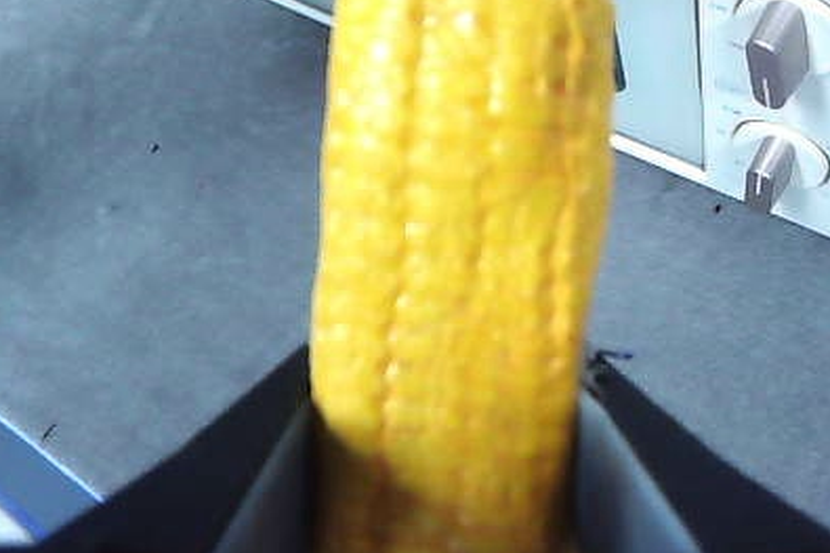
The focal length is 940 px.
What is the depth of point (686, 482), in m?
0.093
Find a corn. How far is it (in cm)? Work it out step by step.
Pixel: (463, 190)
Edge pixels: (321, 212), (603, 233)
Apparent span = √((603 − 321)² + (233 − 212)²) = 283 px
Real span ≈ 3.2 cm
Depth = focal length × real span ÷ apparent span = 940 × 3.2 ÷ 283 = 10.6 cm
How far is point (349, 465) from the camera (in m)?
0.108
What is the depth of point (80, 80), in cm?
57.3
